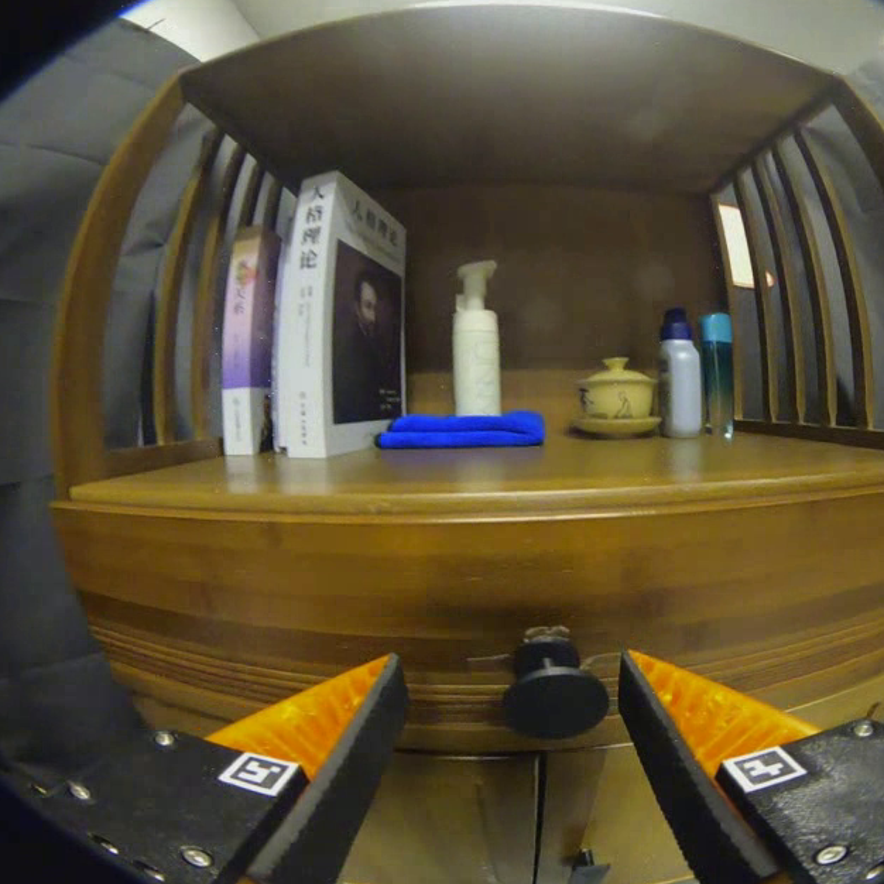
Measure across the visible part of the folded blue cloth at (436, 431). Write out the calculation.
Physical size ≈ 13.6 cm
Edge pixels: (378, 433), (543, 428)
Size in pixels = √((543 − 378)² + (433 − 428)²) = 165 px
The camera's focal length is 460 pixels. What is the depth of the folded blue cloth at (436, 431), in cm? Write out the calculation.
Depth = focal length × physical size / size in pixels = 460 × 13.6 / 165 = 37.9 cm
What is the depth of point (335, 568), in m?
0.17
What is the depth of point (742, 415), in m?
0.49
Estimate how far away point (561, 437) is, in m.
0.45
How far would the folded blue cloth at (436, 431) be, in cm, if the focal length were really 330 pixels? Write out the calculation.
Depth = focal length × physical size / size in pixels = 330 × 13.6 / 165 = 27.2 cm
